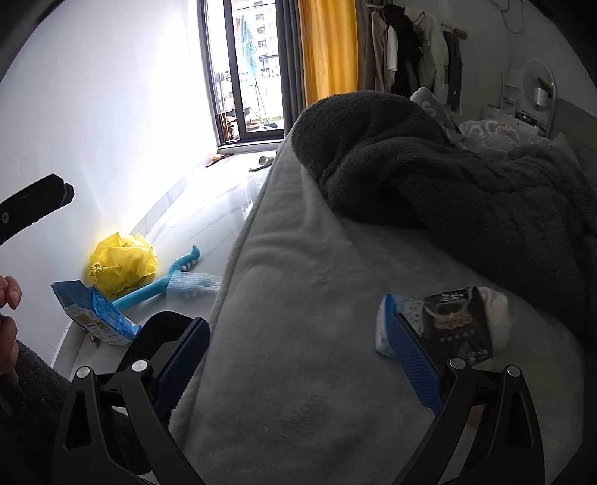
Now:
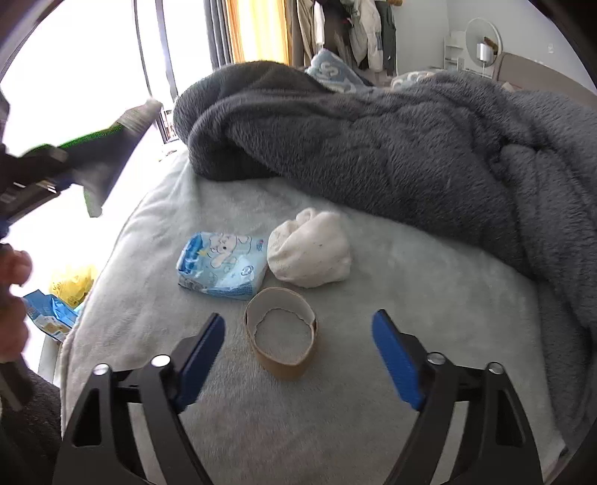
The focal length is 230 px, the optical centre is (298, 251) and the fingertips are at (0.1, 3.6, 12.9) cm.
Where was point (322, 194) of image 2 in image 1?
[469, 263]
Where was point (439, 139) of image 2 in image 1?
[555, 231]
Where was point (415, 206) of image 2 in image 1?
[533, 286]
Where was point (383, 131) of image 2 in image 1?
[518, 212]
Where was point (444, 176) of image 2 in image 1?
[556, 266]
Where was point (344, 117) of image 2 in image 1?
[488, 190]
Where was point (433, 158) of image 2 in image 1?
[551, 248]
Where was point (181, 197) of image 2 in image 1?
[330, 235]
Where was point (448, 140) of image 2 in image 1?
[560, 233]
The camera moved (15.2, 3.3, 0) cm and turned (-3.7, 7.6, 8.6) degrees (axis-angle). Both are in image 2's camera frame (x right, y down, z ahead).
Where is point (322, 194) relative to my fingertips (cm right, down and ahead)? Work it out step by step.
In image 1: (469, 263)
Lens distortion: too large to triangulate
Depth ~ 25.1 cm
Right of the camera = (x - centre x) * depth / focal length = (322 - 298) * 25.1 / 230 = 2.6 cm
Down from the camera = (y - centre y) * depth / focal length = (194 - 251) * 25.1 / 230 = -6.2 cm
Offset = (right, down, depth) - fingertips = (2.6, -6.2, 25.1) - (0.1, 3.6, 12.9) = (2.5, -9.8, 12.2) cm
Between the fingers? no
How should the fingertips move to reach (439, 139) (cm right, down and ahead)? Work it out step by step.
In image 1: (555, 231)
Lens distortion: too large to triangulate
Depth ~ 18.6 cm
Right of the camera ~ 14.8 cm
Down from the camera ~ -11.8 cm
Offset = (right, down, depth) - fingertips = (14.8, -11.8, 18.6) - (0.1, 3.6, 12.9) = (14.7, -15.4, 5.7) cm
Between the fingers? no
